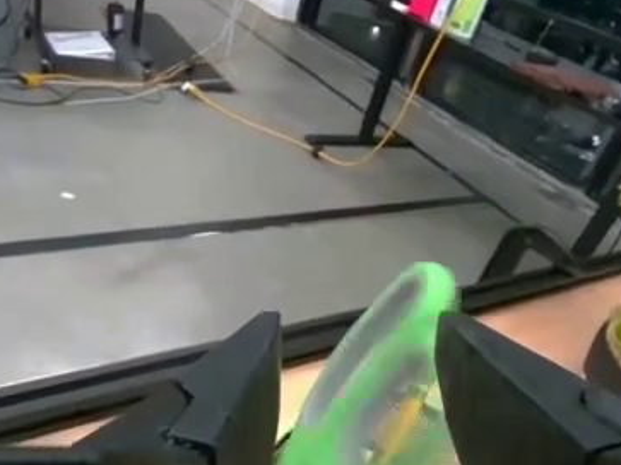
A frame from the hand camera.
- pixel 293,245 to pixel 86,175 straight line (m): 0.8
- closest between pixel 272,70 and pixel 534,219: pixel 534,219
- front-most of pixel 86,175, pixel 587,202: pixel 86,175
- direct distance pixel 284,223–pixel 534,219 (m): 1.5
- estimated 3D distance, pixel 149,429 to pixel 272,70 (m): 3.8
